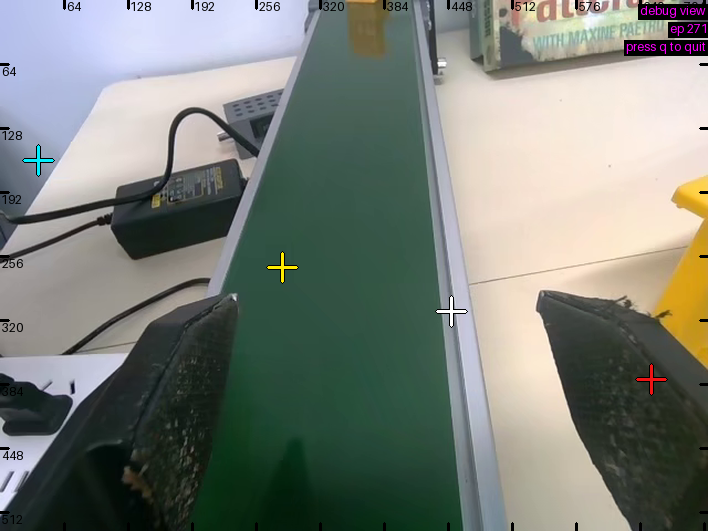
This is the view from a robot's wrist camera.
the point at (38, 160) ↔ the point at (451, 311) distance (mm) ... 670
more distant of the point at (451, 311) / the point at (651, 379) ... point at (451, 311)
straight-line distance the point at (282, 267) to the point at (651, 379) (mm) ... 126
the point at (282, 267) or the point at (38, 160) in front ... point at (282, 267)
